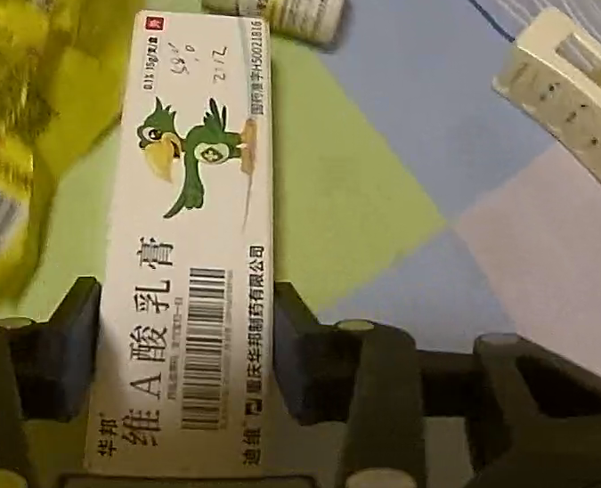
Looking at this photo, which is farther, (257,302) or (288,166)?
(288,166)

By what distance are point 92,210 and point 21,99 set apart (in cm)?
3.8

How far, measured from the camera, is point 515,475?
67mm

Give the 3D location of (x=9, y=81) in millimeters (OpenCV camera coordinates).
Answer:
(-75, -41, 157)

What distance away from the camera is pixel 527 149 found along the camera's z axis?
0.732 ft

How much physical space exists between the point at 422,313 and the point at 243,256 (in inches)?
2.61

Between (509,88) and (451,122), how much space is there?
0.027 meters

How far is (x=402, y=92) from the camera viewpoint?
0.220 meters

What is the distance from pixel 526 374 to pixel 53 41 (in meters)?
0.143

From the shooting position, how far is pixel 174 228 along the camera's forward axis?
149 millimetres

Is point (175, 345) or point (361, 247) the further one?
point (361, 247)

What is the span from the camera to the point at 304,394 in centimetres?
10.8

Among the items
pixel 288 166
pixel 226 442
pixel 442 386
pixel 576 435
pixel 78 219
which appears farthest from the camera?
pixel 288 166

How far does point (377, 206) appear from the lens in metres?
0.202

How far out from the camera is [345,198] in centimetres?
20.0

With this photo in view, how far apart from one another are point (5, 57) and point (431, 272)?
13.5 cm

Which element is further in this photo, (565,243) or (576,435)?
(565,243)

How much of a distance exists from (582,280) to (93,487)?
7.27 inches

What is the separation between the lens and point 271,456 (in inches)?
6.53

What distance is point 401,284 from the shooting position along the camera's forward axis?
193 millimetres

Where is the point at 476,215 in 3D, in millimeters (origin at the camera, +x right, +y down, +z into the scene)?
(57, -8, 208)

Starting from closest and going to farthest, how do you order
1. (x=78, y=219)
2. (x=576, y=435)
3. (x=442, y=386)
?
(x=576, y=435), (x=442, y=386), (x=78, y=219)

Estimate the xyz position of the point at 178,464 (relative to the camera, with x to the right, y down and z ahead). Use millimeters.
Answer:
(-24, 47, 135)
